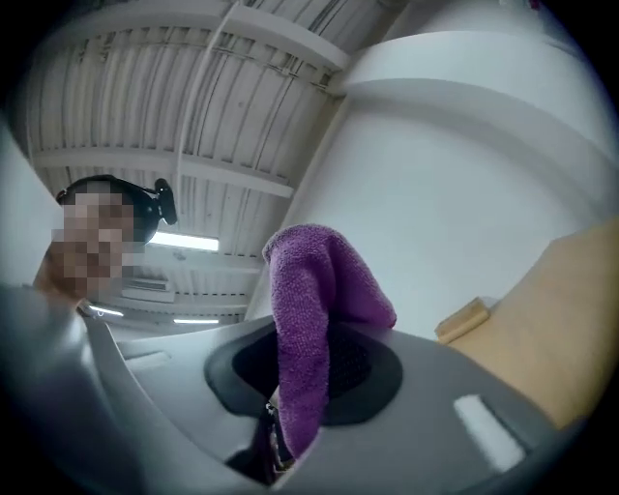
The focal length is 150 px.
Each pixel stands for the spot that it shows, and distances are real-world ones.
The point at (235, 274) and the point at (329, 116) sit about 302 cm from each other.
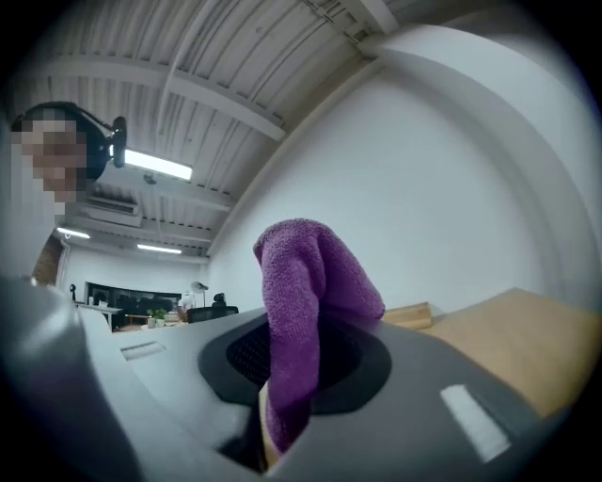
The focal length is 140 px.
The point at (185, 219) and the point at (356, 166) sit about 349 cm from each other.
